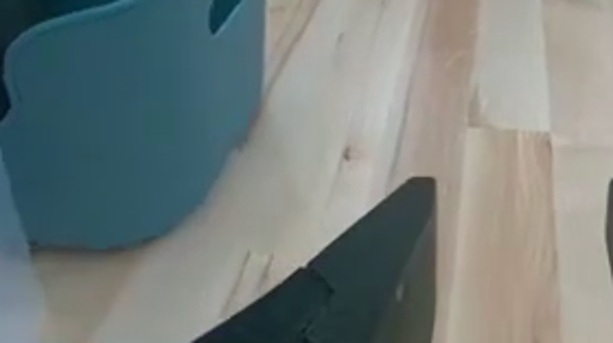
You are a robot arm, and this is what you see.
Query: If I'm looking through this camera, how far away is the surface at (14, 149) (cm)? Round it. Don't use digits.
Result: twenty-seven centimetres
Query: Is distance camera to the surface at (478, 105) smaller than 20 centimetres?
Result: no
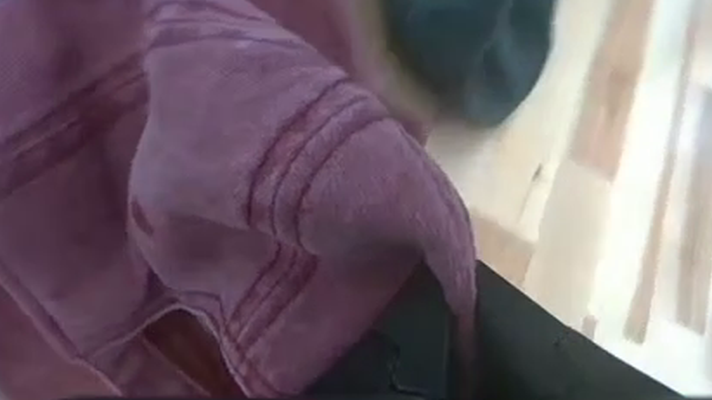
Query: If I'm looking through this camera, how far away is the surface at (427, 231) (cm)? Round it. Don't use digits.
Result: nine centimetres
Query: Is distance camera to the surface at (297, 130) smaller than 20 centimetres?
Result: yes
